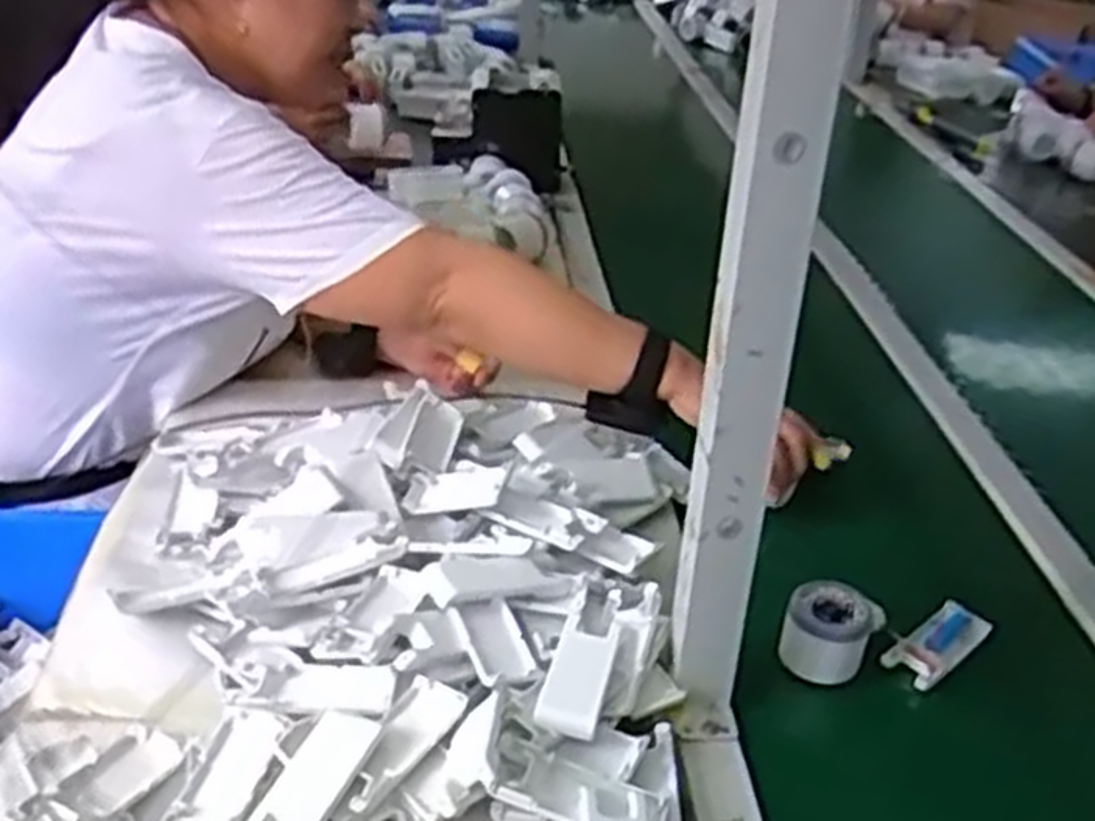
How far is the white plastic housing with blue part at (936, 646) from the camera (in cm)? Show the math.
Edge pixels: (912, 686), (985, 619)
Actual size ≈ 7.5 cm
Size in pixels = √((985 − 912)² + (686 − 619)²) = 99 px
Focal length ≈ 1160 px
Distance from the camera = focal length × actual size / size in pixels = 1160 × 7.5 / 99 = 87.9 cm
